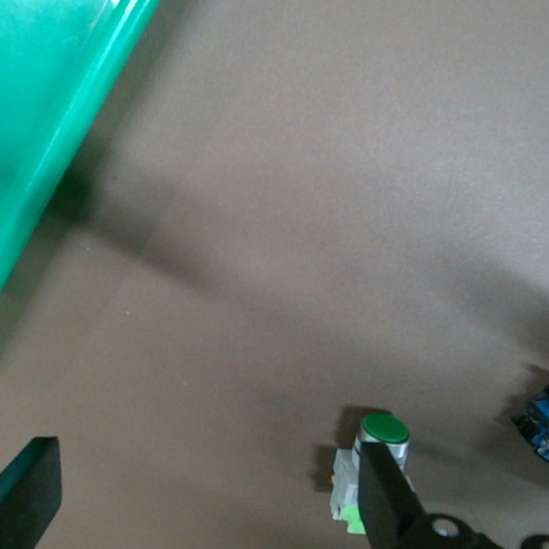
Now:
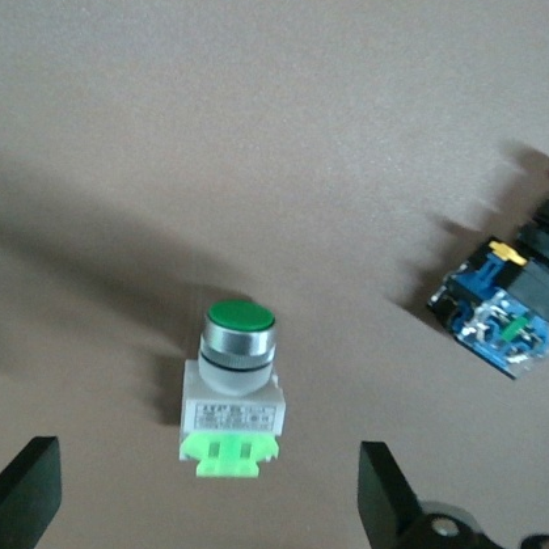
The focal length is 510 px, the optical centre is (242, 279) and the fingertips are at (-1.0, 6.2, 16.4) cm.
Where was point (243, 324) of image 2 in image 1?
[387, 437]
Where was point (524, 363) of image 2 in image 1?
out of view
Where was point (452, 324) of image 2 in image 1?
[532, 439]
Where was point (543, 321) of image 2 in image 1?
out of view
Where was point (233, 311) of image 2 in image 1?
[381, 426]
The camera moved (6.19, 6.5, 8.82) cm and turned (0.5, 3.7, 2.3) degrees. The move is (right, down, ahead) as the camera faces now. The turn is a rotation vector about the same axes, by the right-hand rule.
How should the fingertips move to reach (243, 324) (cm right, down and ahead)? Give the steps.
In image 1: (387, 437)
Lens distortion: small
Without the rotation = (387, 437) rotated by (-0.5, -3.7, -2.3) degrees = (359, 434)
Parallax in x = 359 - 243 = 116 px
Pixels from centre = 359 - 242 = 117 px
Depth = (focal length · move right - pixels from centre · move ahead) / parallax = (510 · 6.19 - 117 · 8.82) / 116 = (3156.9 - 1031.94) / 116 = 2124.96 / 116 = 18.3 cm
Right of the camera = (x - centre x) · depth / focal length = (243 - 242) · 18.3 / 510 = 0.0 cm
Down from the camera = (y - centre y) · depth / focal length = (324 - 279) · 18.3 / 510 = 1.6 cm
From the fingertips = (right, down, depth) - fingertips = (0.0, 1.6, 18.3) - (-1.0, 6.2, 16.4) = (1.0, -4.6, 1.9) cm
Would closing now pinch that exact spot? no
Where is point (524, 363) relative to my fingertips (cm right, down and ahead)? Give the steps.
In image 1: out of view, so can't triangulate
Estimated depth ≈ 18.7 cm
Right of the camera ≈ 10.5 cm
Down from the camera ≈ 3.1 cm
From the fingertips = (right, down, depth) - fingertips = (10.5, 3.1, 18.7) - (-1.0, 6.2, 16.4) = (11.5, -3.1, 2.3) cm
Would closing now pinch that exact spot? no
